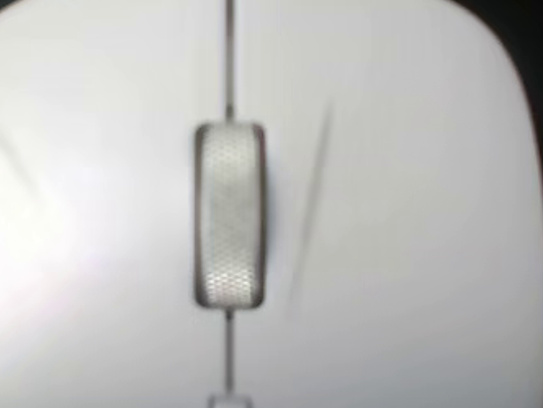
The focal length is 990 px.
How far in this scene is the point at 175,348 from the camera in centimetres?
8.6

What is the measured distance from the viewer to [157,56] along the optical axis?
8.9 centimetres

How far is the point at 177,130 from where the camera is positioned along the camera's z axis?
0.288 feet

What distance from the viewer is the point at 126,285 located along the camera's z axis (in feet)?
0.281

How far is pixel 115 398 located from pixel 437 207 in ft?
0.107

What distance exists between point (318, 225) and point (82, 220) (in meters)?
0.021

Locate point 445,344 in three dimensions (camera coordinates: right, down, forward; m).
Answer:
(0.015, 0.012, 0.088)

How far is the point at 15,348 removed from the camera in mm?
86

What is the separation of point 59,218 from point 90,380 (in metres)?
0.014

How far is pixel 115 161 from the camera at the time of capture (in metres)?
0.087

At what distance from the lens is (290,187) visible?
88 mm

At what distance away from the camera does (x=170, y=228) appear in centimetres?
8.6

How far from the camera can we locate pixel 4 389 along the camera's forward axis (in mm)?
86

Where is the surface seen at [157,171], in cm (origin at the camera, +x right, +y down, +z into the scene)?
(-1.0, -0.3, 8.7)

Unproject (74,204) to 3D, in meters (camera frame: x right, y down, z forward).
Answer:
(-0.017, 0.000, 0.087)
